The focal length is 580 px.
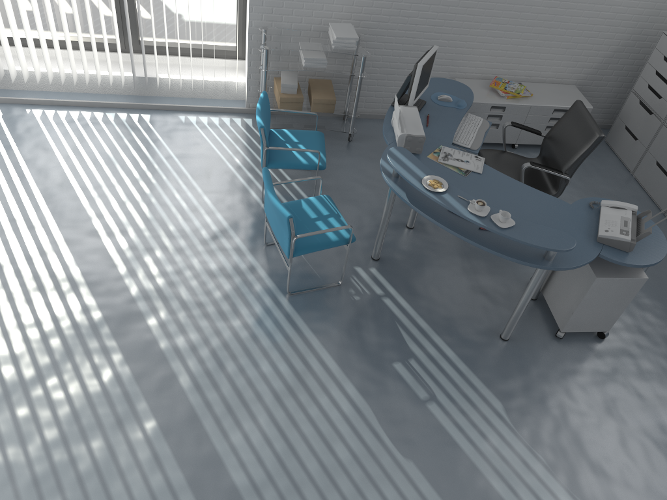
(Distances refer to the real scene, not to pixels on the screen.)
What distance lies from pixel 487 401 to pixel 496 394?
9 centimetres

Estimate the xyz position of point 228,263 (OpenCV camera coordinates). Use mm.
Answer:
(-723, 97, 3996)

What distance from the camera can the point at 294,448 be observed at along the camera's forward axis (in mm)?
3097

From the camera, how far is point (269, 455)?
10.0ft

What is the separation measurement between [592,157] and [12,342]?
202 inches

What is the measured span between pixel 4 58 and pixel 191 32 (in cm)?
167

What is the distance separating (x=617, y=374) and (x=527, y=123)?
2564 mm

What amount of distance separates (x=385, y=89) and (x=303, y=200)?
2.02 m

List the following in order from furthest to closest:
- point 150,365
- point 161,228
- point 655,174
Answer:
1. point 655,174
2. point 161,228
3. point 150,365

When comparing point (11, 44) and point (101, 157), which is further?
point (11, 44)

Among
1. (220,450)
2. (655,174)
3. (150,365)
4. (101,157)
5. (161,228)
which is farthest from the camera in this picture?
(655,174)

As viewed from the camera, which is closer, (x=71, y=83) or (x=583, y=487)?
(x=583, y=487)

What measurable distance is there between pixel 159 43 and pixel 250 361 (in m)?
3.45

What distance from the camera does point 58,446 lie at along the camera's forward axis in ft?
9.65

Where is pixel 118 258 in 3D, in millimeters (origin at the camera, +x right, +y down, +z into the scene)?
(-1452, 55, 3907)

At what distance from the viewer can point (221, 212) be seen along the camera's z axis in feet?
14.3

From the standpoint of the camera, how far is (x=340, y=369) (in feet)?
11.5

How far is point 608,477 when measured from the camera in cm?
321

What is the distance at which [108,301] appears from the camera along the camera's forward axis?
363 centimetres

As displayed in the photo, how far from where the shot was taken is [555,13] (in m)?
5.13

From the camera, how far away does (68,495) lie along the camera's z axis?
278 cm

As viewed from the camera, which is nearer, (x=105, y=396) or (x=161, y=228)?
(x=105, y=396)

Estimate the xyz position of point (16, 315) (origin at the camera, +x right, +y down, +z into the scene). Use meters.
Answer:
(-1.90, 0.39, 3.47)
